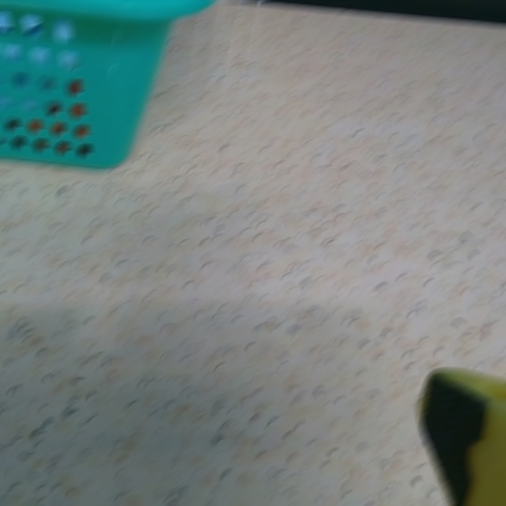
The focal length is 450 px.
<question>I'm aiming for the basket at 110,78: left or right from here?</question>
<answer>Left.</answer>
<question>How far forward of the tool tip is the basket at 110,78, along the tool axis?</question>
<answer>That'd be 4.6 inches.</answer>
